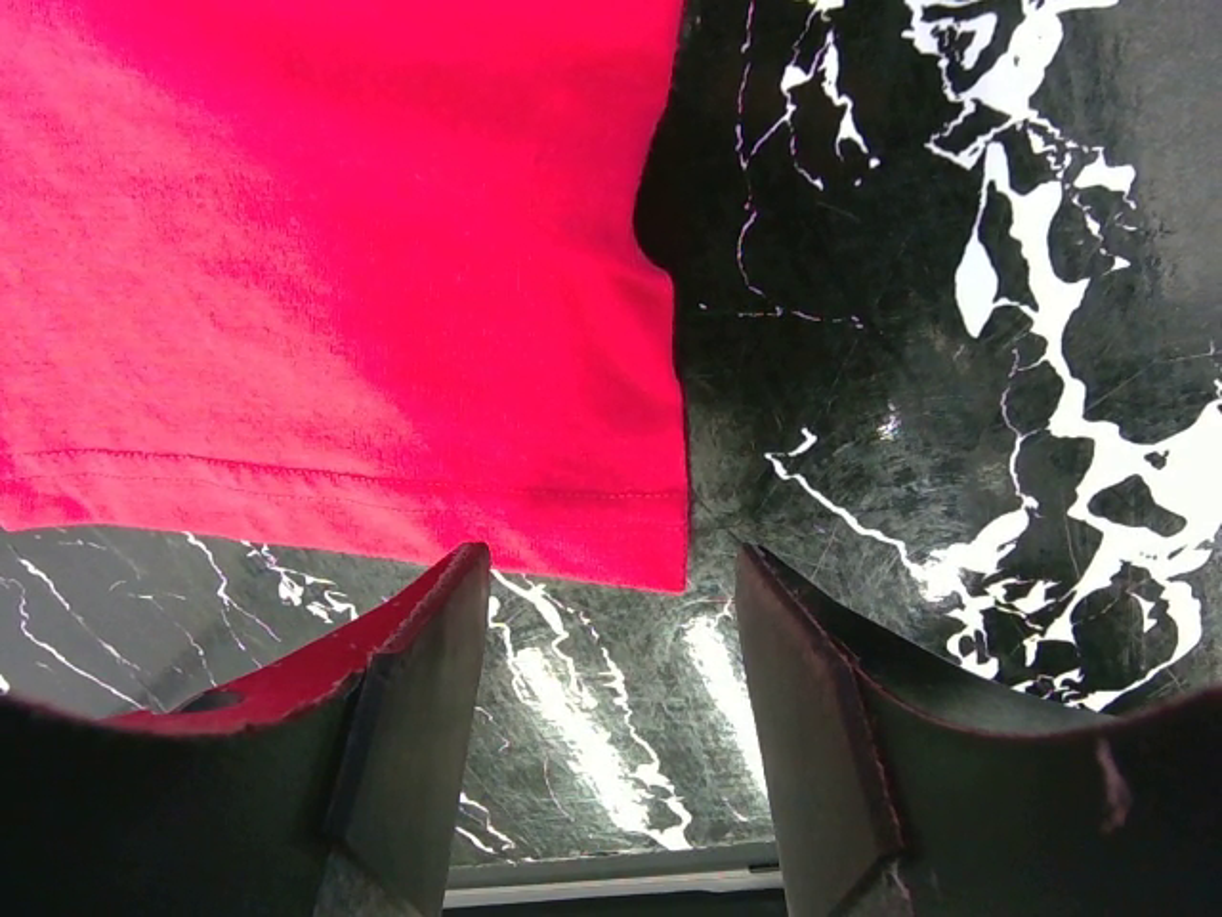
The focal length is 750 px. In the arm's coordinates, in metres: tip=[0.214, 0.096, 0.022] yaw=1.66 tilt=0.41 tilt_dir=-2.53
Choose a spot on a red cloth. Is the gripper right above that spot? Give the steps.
Red cloth: at (333, 297)
Spot straight below the gripper: (621, 532)
Offset right in the image ≈ -0.057 m
Offset up in the image ≈ 0.047 m
Image right, in the arm's axes = (cos(yaw), sin(yaw)) = (cos(1.66), sin(1.66)) = (-0.089, 0.996)
Image up, in the arm's axes = (-sin(yaw), cos(yaw)) = (-0.996, -0.089)
Move = offset right × image right + offset up × image up = -0.057 × (-0.089, 0.996) + 0.047 × (-0.996, -0.089) = (-0.042, -0.061) m
Target = tip + move = (0.214, 0.096) + (-0.042, -0.061) = (0.172, 0.035) m
Length of the move = √((-0.042)² + (-0.061)²) = 0.074 m
Lined up (within 0.02 m)? 0.074 ≥ 0.02, so no
